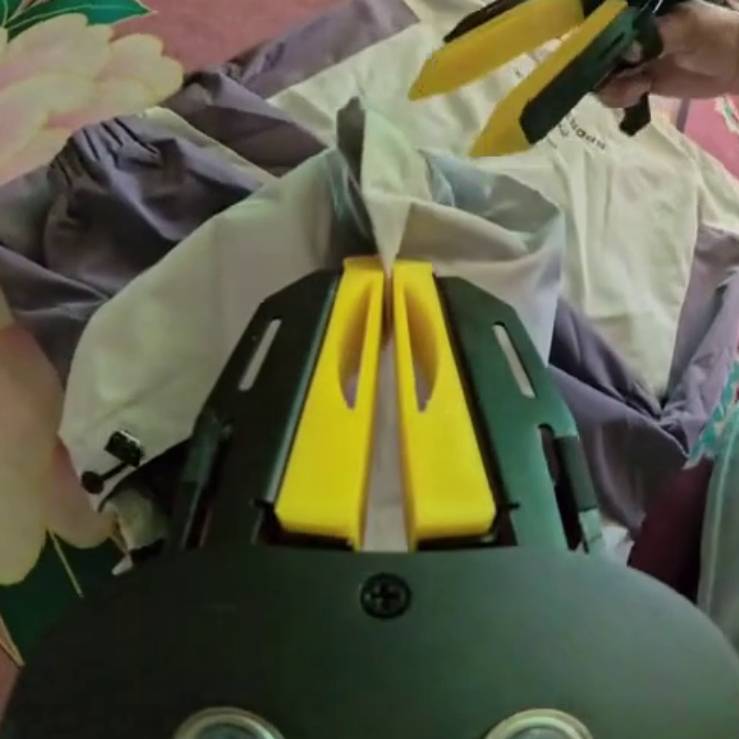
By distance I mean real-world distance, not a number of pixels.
[INFO] pixel <279, 44> to pixel <66, 31> dist: 0.333 m
[INFO] depth margin pixel <596, 289> over pixel <116, 164>: 0.101 m
[INFO] range offset pixel <66, 31> behind pixel <49, 344>: 0.091 m
[INFO] depth to pixel <102, 285>: 0.285 m
[INFO] pixel <279, 44> depth from viewpoint: 0.371 m
[INFO] lens-to-pixel <602, 195> distance: 0.404 m
[INFO] spatial distance pixel <596, 289> to pixel <602, 195>: 0.125 m
